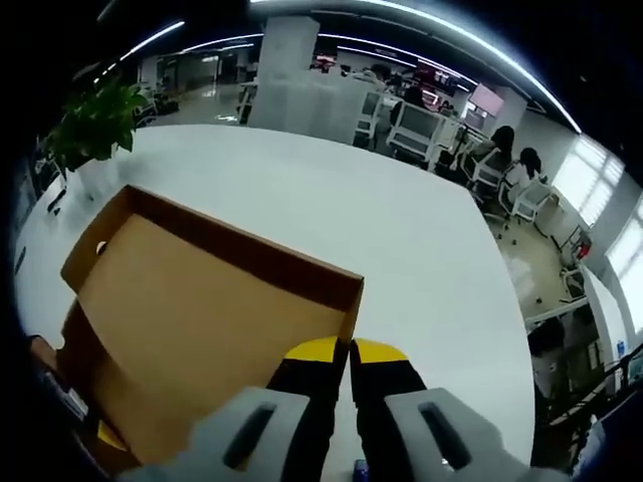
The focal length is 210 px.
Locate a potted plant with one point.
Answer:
[95,126]

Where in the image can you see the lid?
[201,321]

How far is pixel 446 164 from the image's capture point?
2.757m

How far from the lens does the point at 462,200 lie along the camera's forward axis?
23.58 inches

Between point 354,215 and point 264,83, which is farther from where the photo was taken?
point 264,83

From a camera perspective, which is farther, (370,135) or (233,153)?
(370,135)

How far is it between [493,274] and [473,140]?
113.15 inches

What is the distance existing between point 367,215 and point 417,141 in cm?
198.1

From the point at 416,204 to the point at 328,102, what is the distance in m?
0.549

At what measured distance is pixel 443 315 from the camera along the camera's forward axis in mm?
291

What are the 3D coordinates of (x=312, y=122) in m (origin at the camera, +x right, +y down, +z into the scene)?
(-0.092, -0.493, 0.747)

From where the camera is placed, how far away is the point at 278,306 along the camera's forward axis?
0.510 feet

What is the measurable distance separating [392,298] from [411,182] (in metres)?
0.410

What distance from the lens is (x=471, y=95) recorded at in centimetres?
187.4

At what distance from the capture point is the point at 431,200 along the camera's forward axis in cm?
53.2

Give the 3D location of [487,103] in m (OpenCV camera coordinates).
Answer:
(2.117, -1.961, 1.869)

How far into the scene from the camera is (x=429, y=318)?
0.283 metres

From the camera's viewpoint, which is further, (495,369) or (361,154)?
(361,154)

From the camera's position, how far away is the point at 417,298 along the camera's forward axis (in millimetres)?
305
